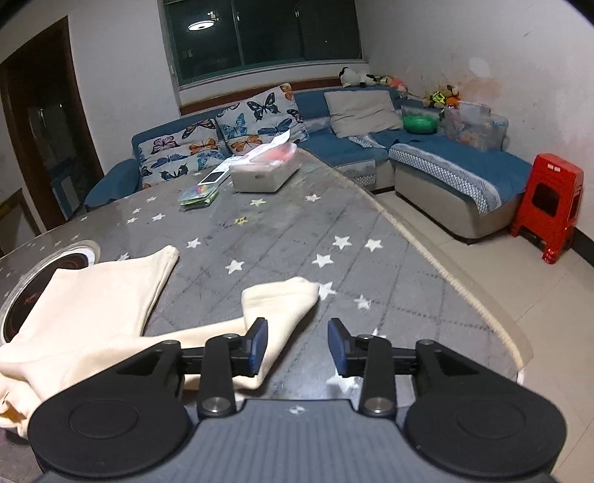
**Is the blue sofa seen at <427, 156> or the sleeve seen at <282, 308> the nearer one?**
sleeve

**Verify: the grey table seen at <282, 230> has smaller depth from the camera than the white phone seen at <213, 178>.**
yes

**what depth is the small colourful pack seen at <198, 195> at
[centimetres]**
46

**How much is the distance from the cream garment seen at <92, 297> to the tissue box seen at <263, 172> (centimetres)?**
33

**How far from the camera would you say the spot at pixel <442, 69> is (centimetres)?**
163

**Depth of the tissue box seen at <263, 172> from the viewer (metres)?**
0.44

